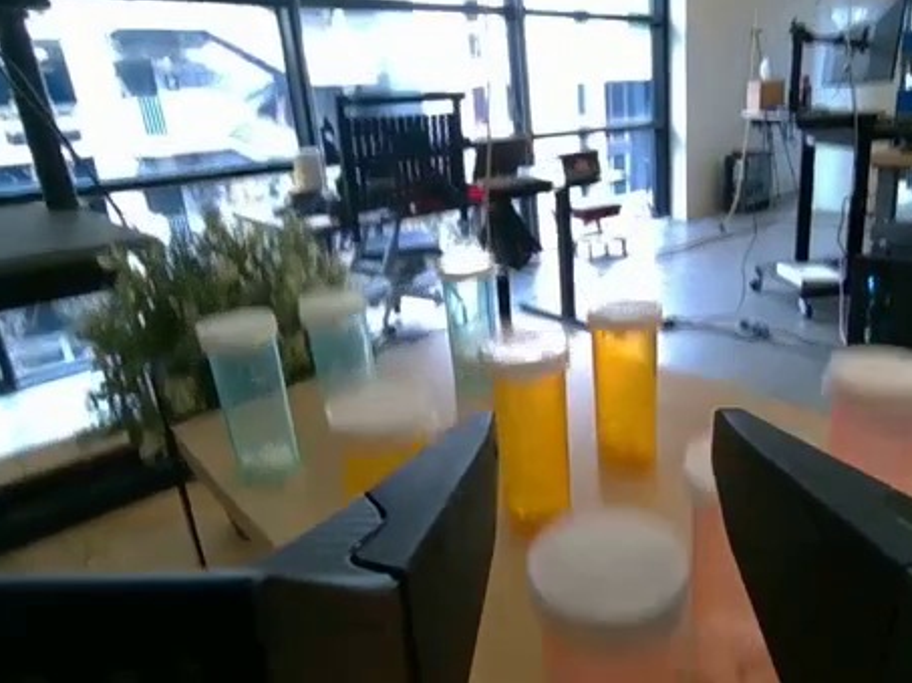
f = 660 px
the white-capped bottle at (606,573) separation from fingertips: 1 inch
